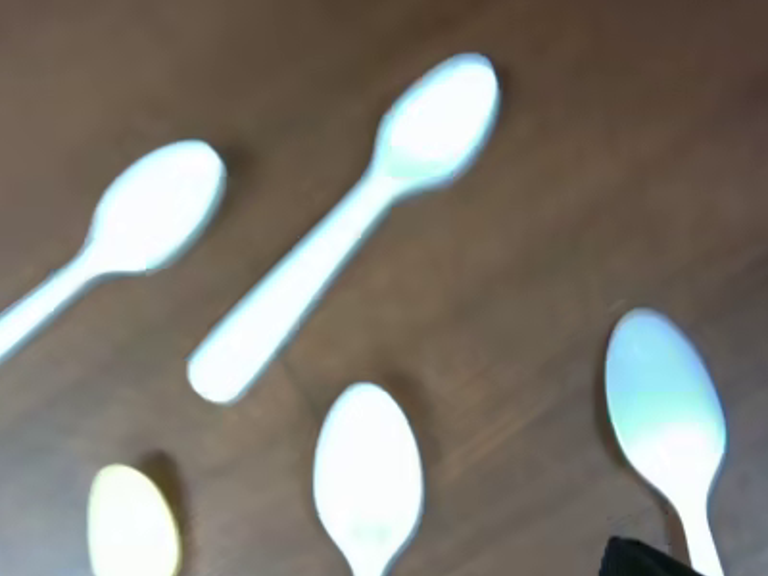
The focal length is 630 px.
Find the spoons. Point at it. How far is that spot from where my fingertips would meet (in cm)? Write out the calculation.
Where the fingertips would meet: at (292, 564), depth ≈ 9.5 cm
Spoons: at (369, 471), depth ≈ 22.6 cm
Forward = object depth - fingertip depth = 22.6 - 9.5 = 13.1 cm
Right of the fingertips ≈ 2.8 cm
Down from the fingertips ≈ 1.4 cm
Total distance = √(forward² + right² + down²) = √(13.1² + 2.8² + 1.4²) = 13.5 cm
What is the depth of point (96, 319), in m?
0.26
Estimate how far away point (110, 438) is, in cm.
25.2
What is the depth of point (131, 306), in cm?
25.9
